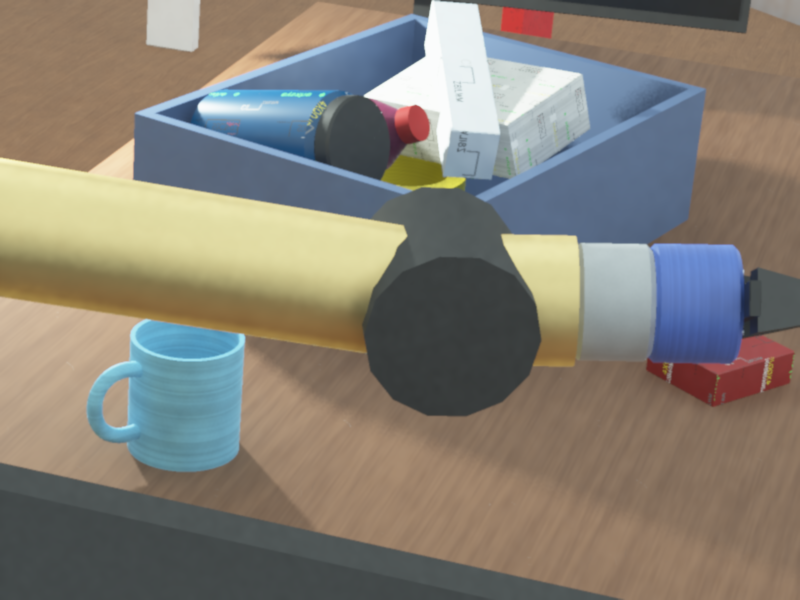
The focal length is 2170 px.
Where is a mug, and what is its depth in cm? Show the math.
Location: (177, 396)
Endpoints: (93, 385), (240, 407)
Apparent size = sqrt((240 - 93)^2 + (407 - 385)^2) = 149 px
True size ≈ 9.9 cm
Distance = focal length * true size / apparent size = 2170 * 9.9 / 149 = 144.2 cm
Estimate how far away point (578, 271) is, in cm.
113.3
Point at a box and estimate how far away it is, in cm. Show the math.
Location: (462, 91)
Endpoints: (436, 93), (491, 86)
Apparent size = sqrt((491 - 436)^2 + (93 - 86)^2) = 55 px
True size ≈ 4.6 cm
Distance = focal length * true size / apparent size = 2170 * 4.6 / 55 = 181.5 cm
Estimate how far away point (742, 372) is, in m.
1.564
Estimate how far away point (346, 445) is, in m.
1.459
